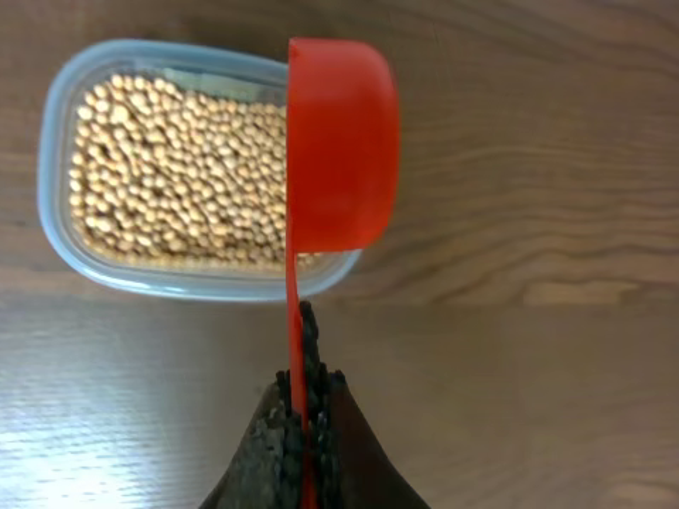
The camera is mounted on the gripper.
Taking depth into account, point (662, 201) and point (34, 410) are 0.51 meters apart.
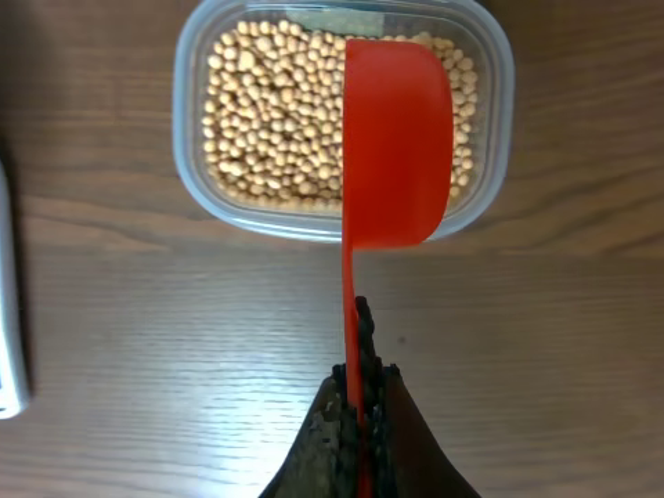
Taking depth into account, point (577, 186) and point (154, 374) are 0.31 meters apart.
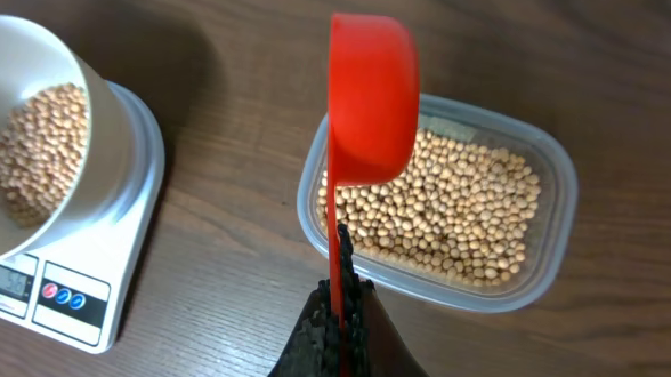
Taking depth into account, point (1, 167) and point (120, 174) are 0.11 meters apart.
